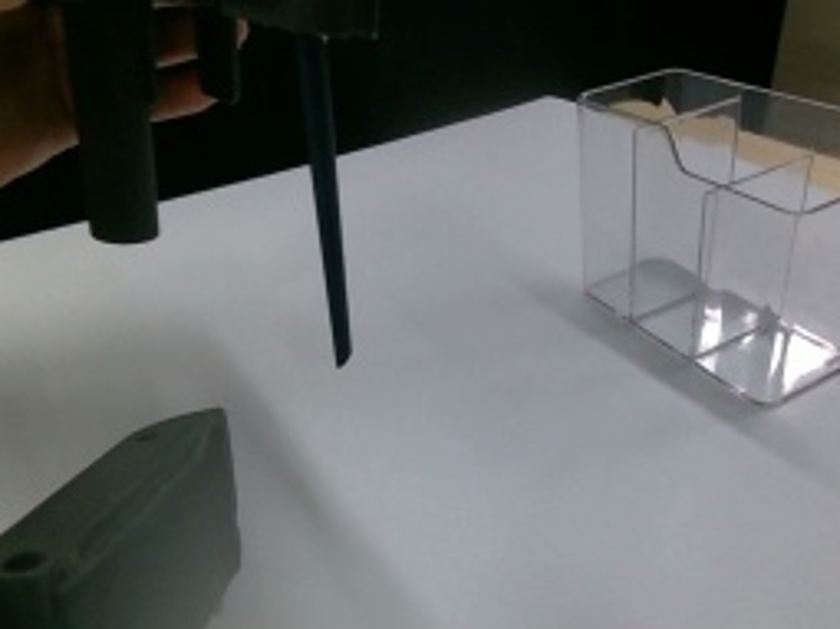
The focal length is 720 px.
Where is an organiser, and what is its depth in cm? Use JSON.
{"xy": [775, 209], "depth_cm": 24.4}
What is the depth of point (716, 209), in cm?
26.6
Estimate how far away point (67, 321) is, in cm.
41.1
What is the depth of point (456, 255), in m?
0.427
